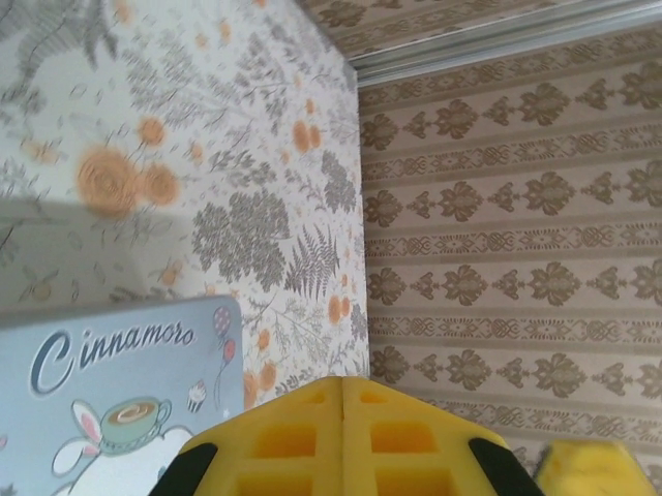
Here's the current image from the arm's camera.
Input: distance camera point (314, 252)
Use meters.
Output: about 0.522 meters
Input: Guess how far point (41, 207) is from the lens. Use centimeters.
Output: about 22.0 centimeters
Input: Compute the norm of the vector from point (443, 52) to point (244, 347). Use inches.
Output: about 23.0 inches
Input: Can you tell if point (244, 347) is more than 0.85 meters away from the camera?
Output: no
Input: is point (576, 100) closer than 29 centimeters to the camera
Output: no
